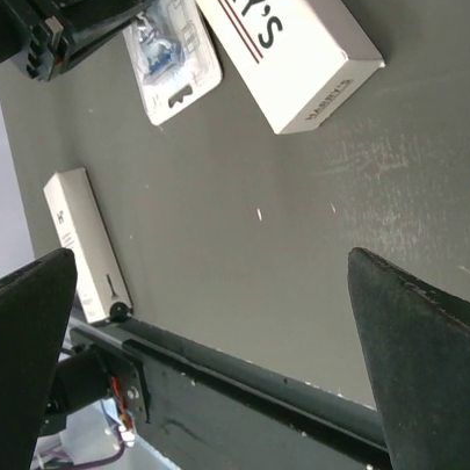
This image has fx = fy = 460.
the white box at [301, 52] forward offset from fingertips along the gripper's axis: 10.8 centimetres
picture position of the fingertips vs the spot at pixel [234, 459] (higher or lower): Higher
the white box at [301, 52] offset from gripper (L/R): Right 4.1 centimetres
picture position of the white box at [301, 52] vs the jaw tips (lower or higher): Higher
